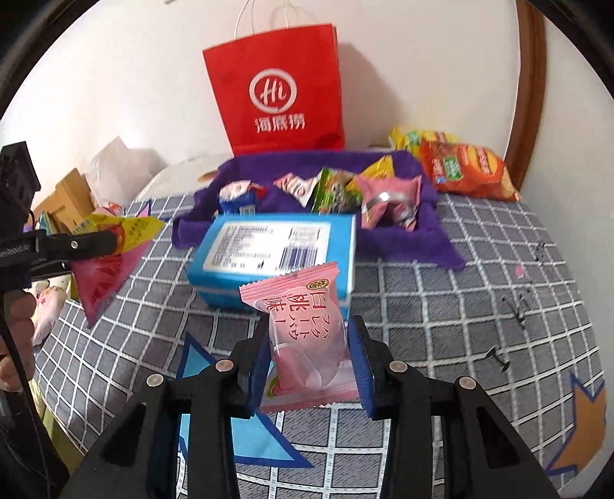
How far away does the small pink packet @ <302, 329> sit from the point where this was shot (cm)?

10.2 cm.

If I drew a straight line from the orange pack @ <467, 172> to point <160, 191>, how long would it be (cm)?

About 63.3 cm, straight-line.

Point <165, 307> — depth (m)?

Around 0.247 m.

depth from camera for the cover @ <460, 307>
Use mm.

Maybe 209 mm.

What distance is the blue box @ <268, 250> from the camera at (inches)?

The camera is 8.3 in from the blue box @ <268, 250>.

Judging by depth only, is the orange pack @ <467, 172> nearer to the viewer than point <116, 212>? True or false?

True.

